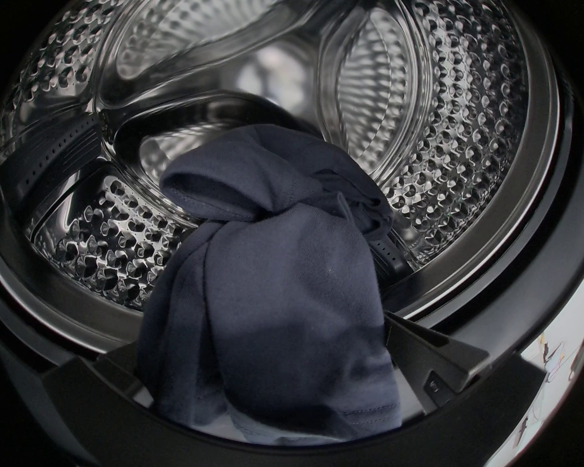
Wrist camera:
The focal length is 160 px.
**Judge whether the surface at (370, 189) lies more than 12 inches away from the camera. Format: JSON**
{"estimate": false}

**Camera-to-surface at (423, 198) range? Use inches. Format: JSON**
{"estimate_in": 8.2}

**What's the length of the vector from the surface at (370, 189) to the surface at (423, 198)? Use inches. Format: JSON**
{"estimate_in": 6.1}

**How far is the surface at (352, 105) from the surface at (150, 185)? Use inches. Format: JSON**
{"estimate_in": 12.6}

**farther from camera: the surface at (293, 96) or the surface at (352, 105)? Format: JSON**
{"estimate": "surface at (352, 105)"}

**Would you say the surface at (150, 185) lies more than 16 inches from where the camera is? Format: JSON**
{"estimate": false}

